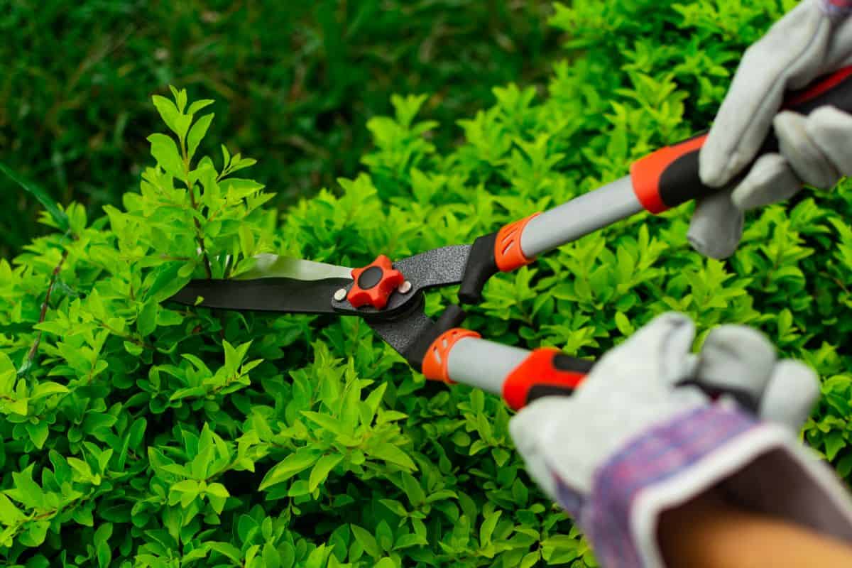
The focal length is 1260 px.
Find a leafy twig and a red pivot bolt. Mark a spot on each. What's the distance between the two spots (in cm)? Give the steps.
Leafy twig: at (194, 208), depth ≈ 105.3 cm
Red pivot bolt: at (374, 284), depth ≈ 104.5 cm
Gap across the image ≈ 16.3 cm
Depth gap = 105.3 - 104.5 = 0.8 cm
Total distance = sqrt(gap across the image^2 + depth gap^2) = sqrt(16.3^2 + 0.8^2) = 16.3 cm
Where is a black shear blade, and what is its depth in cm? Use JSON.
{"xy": [264, 294], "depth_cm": 107.3}
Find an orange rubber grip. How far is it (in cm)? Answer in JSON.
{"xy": [544, 377], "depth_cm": 84.8}
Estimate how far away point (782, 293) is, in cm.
121.4
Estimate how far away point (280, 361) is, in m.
1.144
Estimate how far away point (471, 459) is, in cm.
112.0
